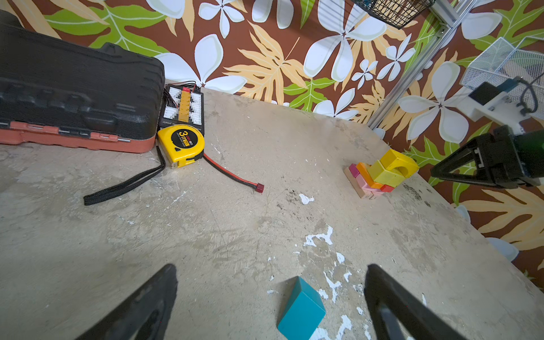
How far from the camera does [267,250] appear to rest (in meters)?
0.237

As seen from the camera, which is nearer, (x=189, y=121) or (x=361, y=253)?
(x=361, y=253)

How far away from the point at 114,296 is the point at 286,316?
150mm

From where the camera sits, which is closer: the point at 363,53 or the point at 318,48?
the point at 318,48

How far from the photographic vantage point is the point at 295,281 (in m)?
0.225

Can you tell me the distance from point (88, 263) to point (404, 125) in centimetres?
94.7

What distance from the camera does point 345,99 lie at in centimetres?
72.2

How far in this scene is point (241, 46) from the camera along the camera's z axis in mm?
471

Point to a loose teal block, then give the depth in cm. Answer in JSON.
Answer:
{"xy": [302, 310], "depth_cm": 18.5}

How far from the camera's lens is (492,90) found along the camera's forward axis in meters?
0.284

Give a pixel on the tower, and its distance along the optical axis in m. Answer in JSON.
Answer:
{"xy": [382, 173], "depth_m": 0.365}

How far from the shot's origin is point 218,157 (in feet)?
1.034

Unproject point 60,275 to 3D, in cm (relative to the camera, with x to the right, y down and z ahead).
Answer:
(-16.7, 8.0, 15.2)

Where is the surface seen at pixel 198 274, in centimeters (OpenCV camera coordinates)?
(-7.2, 10.0, 19.0)

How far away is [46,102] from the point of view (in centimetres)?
18.8

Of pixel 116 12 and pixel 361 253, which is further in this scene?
pixel 116 12

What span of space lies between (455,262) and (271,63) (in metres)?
0.598

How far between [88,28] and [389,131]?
3.194 ft

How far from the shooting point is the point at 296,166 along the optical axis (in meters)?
0.387
